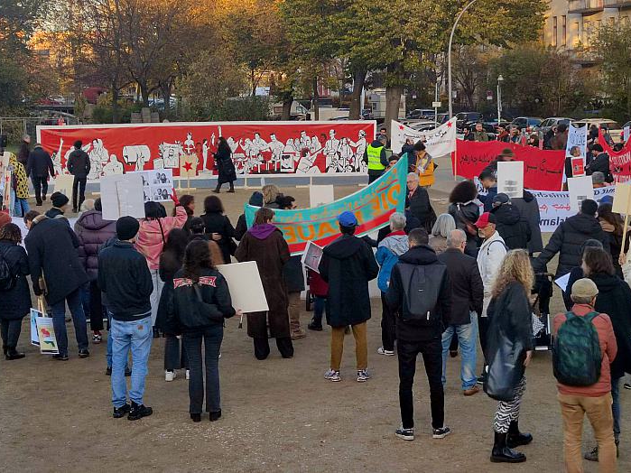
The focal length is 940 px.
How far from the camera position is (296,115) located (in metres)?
68.6

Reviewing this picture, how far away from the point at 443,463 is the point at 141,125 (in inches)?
855

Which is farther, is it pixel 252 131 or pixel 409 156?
pixel 252 131

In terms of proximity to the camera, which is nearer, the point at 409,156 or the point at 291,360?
the point at 291,360

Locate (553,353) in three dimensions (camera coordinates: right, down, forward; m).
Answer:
(1.59, 0.78, 6.27)

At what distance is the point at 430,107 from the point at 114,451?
7422cm

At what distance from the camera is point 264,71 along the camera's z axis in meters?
62.3

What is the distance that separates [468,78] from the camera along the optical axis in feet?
243

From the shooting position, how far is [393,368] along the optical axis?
9687 mm

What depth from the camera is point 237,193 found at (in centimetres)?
2714

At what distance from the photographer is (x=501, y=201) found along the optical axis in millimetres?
10554

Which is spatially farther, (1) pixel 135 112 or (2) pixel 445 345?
(1) pixel 135 112

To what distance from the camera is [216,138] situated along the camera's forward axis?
27.8m

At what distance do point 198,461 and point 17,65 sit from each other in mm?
50405

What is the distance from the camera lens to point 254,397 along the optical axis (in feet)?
29.3

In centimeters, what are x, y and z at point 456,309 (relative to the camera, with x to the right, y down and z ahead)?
(125, 65, 837)

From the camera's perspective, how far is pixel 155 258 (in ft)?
33.9

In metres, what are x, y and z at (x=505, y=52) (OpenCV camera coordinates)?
(13.52, -13.04, 66.81)

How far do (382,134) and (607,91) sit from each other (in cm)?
3664

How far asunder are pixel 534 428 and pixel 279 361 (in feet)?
10.5

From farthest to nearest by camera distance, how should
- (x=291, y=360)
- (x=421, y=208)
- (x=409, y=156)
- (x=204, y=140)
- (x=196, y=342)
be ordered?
(x=204, y=140) > (x=409, y=156) > (x=421, y=208) > (x=291, y=360) > (x=196, y=342)

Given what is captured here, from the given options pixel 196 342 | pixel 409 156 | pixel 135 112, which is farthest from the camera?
pixel 135 112

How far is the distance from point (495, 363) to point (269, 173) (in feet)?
72.2
